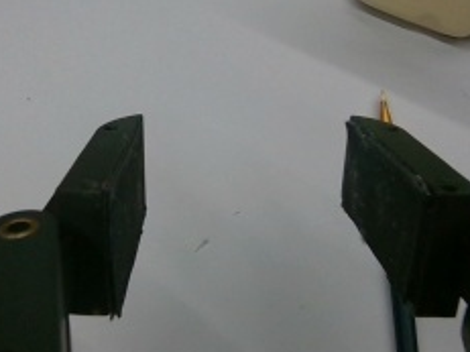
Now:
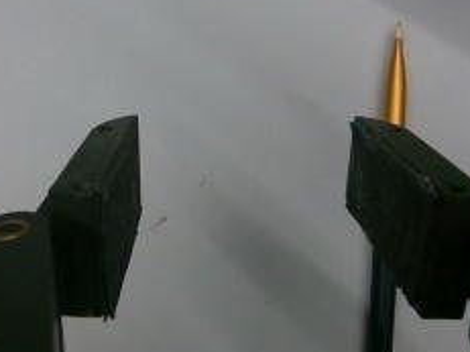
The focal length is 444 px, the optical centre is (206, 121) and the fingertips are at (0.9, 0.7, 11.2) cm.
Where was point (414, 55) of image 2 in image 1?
[396, 114]
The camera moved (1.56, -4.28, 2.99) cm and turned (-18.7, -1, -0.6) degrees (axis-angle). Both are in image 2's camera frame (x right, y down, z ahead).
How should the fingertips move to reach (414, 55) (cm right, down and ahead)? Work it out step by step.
In image 1: (396, 114)
Lens distortion: small
With the camera's turn undone = (396, 114) rotated by (18.7, 1, 0.6) degrees = (418, -36)
Parallax in y = -36 - 55 = -91 px
Pixels from centre = -36 - 121 = -157 px
Depth = (focal length · move down - pixels from centre · move ahead) / parallax = (444 · (-4.28) - (-157) · 2.99) / (-91) = (-1900.32 - (-469.43)) / (-91) = -1430.89 / (-91) = 15.7 cm
Right of the camera = (x - centre x) · depth / focal length = (414 - 206) · 15.7 / 444 = 7.4 cm
Down from the camera = (y - centre y) · depth / focal length = (55 - 121) · 15.7 / 444 = -2.3 cm
From the fingertips = (right, down, depth) - fingertips = (7.4, -2.3, 15.7) - (0.9, 0.7, 11.2) = (6.5, -3.0, 4.5) cm
Between the fingers? no
